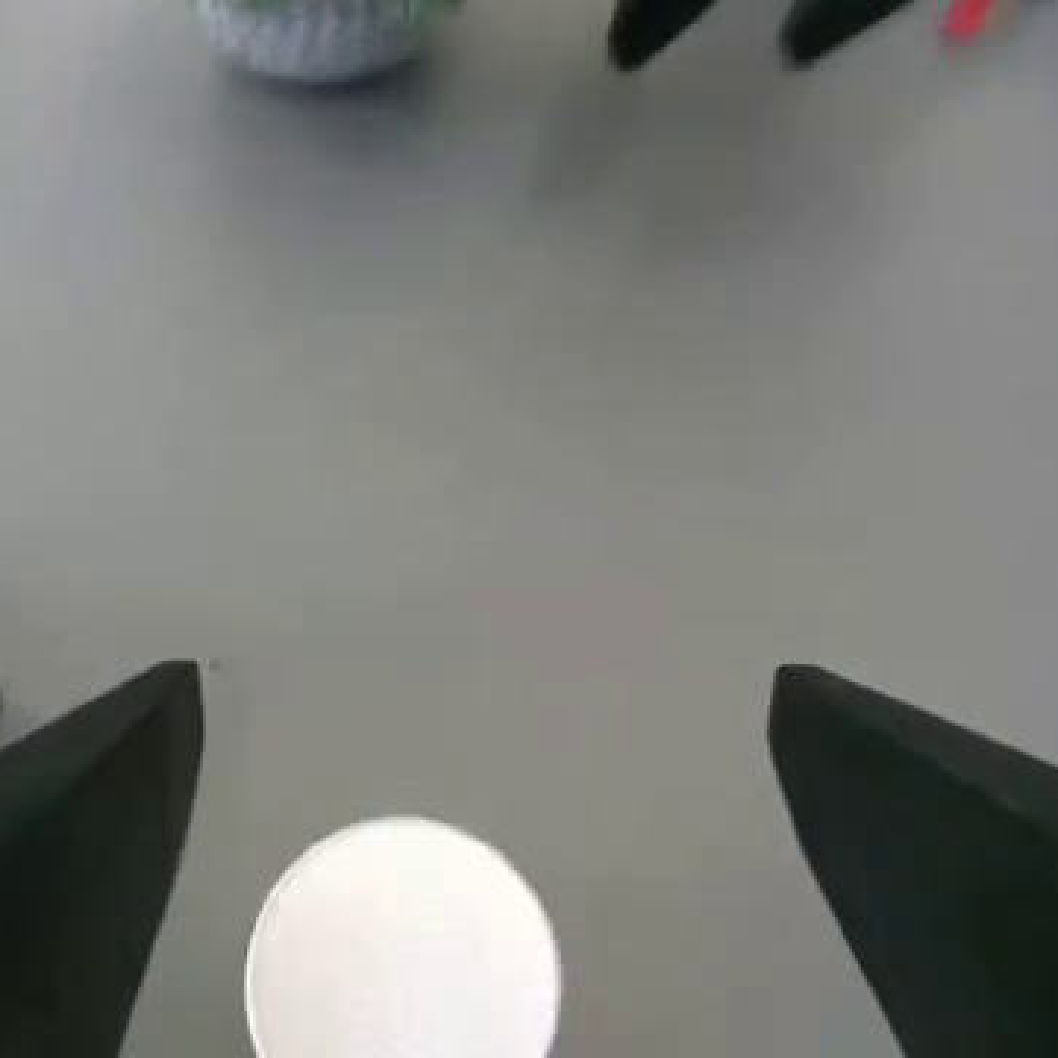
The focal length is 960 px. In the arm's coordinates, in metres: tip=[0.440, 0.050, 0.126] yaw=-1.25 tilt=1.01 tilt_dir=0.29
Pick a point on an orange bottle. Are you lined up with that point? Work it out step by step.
Orange bottle: at (404, 941)
Spot straight below the gripper: (454, 845)
Offset right in the picture ≈ -0.008 m
Offset up in the picture ≈ -0.014 m
Picture right, in the arm's axes = (cos(yaw), sin(yaw)) = (cos(-1.25), sin(-1.25)) = (0.315, -0.949)
Picture up, in the arm's axes = (-sin(yaw), cos(yaw)) = (0.949, 0.315)
Move = offset right × picture right + offset up × picture up = -0.008 × (0.315, -0.949) + (-0.014) × (0.949, 0.315) = (-0.016, 0.003) m
New position = tip + move = (0.440, 0.050) + (-0.016, 0.003) = (0.424, 0.053) m
Distance to move = √((-0.016)² + 0.003²) = 0.016 m
Lined up (within 0.02 m)? 0.016 < 0.02, so yes
